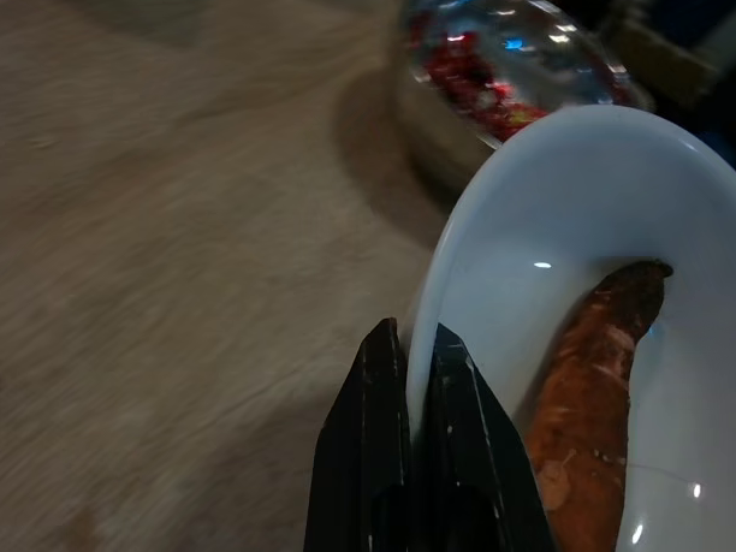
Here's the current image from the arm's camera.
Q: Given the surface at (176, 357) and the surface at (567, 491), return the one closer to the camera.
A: The surface at (567, 491)
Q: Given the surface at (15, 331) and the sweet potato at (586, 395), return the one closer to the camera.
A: The sweet potato at (586, 395)
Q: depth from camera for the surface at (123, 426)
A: 16.1 cm
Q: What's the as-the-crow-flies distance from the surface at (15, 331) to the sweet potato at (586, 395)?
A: 18.1 cm
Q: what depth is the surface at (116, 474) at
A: 15.4 cm
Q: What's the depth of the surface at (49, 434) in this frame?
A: 15.3 cm
